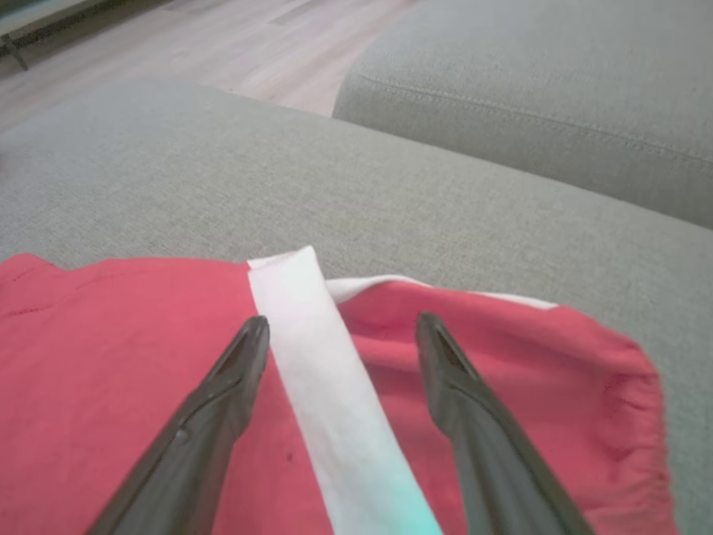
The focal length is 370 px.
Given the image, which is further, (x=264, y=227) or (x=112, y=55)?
(x=112, y=55)

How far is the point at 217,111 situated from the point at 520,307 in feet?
1.05

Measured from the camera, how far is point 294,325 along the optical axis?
0.372 ft

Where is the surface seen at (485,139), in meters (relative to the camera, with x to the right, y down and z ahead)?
(0.132, -0.131, 0.393)

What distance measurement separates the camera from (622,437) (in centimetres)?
9.1

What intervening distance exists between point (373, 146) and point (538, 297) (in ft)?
0.54

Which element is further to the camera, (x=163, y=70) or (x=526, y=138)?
(x=163, y=70)

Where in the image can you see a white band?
(321, 357)

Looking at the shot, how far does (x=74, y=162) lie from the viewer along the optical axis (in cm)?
28.2

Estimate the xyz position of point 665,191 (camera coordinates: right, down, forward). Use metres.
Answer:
(0.271, -0.066, 0.332)

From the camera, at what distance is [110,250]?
0.21m

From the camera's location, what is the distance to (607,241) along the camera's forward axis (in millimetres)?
202

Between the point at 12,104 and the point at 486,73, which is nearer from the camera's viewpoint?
the point at 486,73

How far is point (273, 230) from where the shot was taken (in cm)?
20.9

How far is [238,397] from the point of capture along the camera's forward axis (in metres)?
0.08

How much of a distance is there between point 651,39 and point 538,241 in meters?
0.35

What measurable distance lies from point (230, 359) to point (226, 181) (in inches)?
7.41

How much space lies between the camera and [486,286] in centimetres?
17.6
